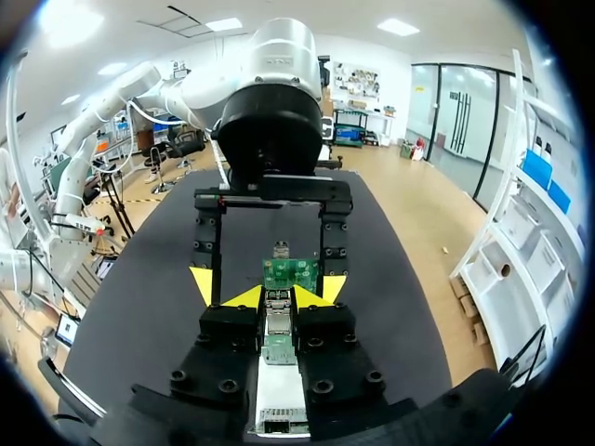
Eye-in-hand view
Input: Check whether the distance from the camera to the optical module at (x=277, y=317) is below 17 centimetres. (yes/no)
Output: yes
Input: Check whether the distance from the camera to the spot at pixel (x=333, y=94) is below 500 centimetres. (yes/no)
Output: yes
Input: Check whether the distance from the camera to the spot at pixel (x=182, y=189) is below 40 centimetres. (yes/no)
Output: no
